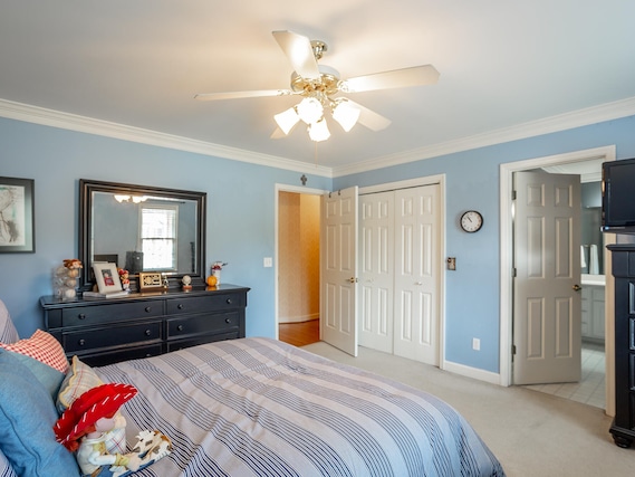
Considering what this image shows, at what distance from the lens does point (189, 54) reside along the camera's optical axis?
200cm

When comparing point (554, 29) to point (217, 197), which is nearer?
point (554, 29)

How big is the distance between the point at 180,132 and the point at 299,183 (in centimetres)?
169

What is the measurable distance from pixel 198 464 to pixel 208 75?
2.10 m

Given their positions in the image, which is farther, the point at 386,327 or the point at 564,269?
the point at 386,327

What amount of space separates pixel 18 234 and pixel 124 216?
2.51 ft

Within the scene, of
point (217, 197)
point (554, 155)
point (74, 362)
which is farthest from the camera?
point (217, 197)

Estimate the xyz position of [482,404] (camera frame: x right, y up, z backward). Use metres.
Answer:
(1.38, -1.39, -2.99)

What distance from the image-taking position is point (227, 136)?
3.54 m

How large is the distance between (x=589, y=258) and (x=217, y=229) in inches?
194

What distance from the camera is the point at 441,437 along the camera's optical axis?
1455mm

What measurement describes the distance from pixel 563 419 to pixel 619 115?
2359mm

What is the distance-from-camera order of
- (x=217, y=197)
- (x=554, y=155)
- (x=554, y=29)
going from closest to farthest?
(x=554, y=29) < (x=554, y=155) < (x=217, y=197)

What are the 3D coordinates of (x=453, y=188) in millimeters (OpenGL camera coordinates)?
(1425, 527, -3757)

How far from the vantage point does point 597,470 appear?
2130mm

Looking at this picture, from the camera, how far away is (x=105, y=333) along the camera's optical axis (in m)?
2.72

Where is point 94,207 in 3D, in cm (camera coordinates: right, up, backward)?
(-193, 27, -306)

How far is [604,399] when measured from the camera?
10.3 ft

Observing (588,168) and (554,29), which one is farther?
(588,168)

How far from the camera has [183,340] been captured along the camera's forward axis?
3122mm

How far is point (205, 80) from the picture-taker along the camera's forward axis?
7.62ft

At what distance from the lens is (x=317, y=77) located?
69.3 inches

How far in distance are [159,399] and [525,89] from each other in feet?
9.49
